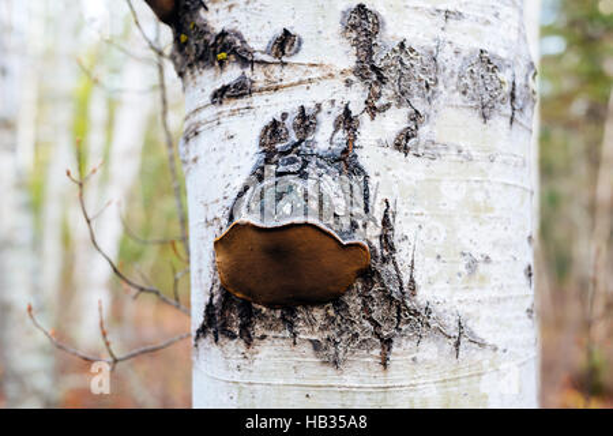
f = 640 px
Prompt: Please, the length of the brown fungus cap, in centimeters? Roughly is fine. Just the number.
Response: 12

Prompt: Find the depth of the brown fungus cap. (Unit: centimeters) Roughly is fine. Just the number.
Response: 48

